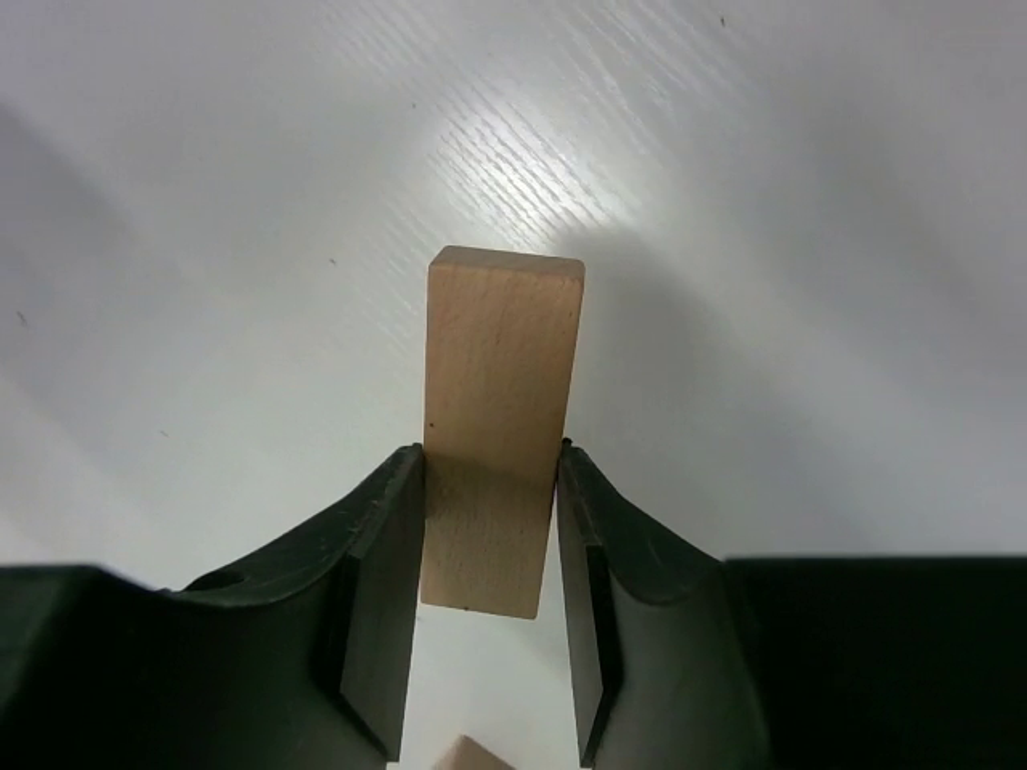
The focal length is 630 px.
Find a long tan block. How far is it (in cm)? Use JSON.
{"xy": [504, 308], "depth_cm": 12.0}
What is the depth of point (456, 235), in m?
0.209
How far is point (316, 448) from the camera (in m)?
0.242
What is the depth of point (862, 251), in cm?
18.5
